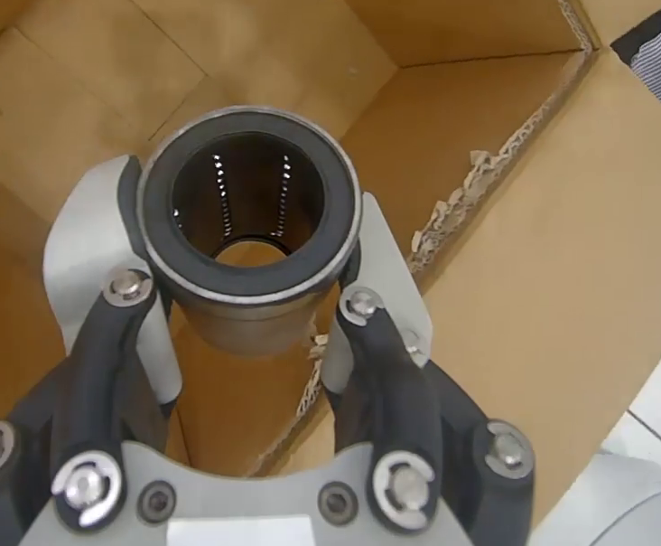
Query: Does the metal bearing sleeve located at 242,322 or the spot at 592,380 sit farther from the camera?
Result: the spot at 592,380
Query: The metal bearing sleeve located at 242,322 and the spot at 417,387: distance? Answer in inches.
Result: approximately 1.5 inches
Query: Work out how far the spot at 417,387 is from the camera's viewpoint. Answer in inches.
Result: approximately 3.3 inches
Query: Please tell me the depth of the spot at 593,537 as seen from the camera. Answer in inches.
Result: approximately 15.0 inches
Query: Which of the spot at 153,496 or the spot at 560,528 is the shorter distance from the camera?
Result: the spot at 153,496
Query: Tell me which of the spot at 94,394 and the spot at 403,147 sits nearer to the lens.
Result: the spot at 94,394
